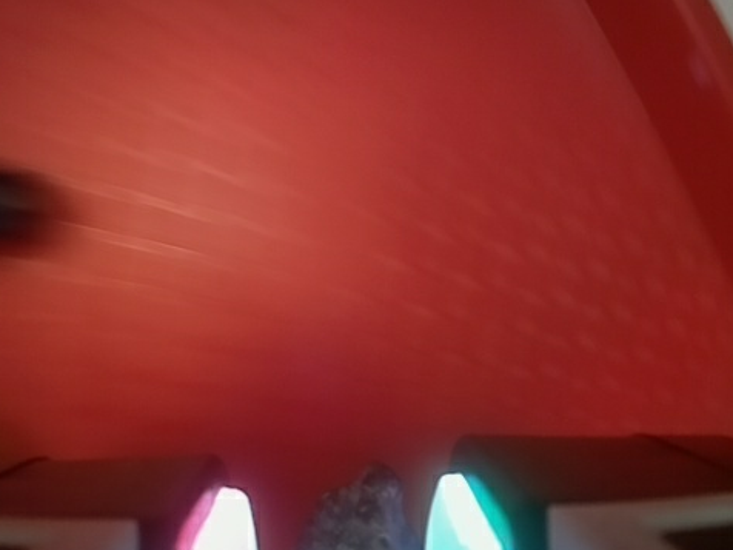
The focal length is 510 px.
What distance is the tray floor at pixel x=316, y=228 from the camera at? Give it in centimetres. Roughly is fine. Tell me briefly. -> The camera sees the tray floor at pixel x=316, y=228 at a depth of 11cm.
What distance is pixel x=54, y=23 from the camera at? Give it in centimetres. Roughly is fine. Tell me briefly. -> Pixel x=54, y=23 has a depth from the camera of 9cm.
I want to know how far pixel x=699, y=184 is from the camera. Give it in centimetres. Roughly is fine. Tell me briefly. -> From the lens, pixel x=699, y=184 is about 13cm away.
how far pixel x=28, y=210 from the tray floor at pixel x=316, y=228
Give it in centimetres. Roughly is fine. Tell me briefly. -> Measured in 3D, the distance from pixel x=28, y=210 to the tray floor at pixel x=316, y=228 is 6cm.
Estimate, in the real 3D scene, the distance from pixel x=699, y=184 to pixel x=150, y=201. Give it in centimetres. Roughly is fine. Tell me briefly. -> Going straight from pixel x=699, y=184 to pixel x=150, y=201 covers 13cm.
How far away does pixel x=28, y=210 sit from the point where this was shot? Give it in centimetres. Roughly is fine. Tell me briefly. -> The distance between the lens and pixel x=28, y=210 is 9cm.
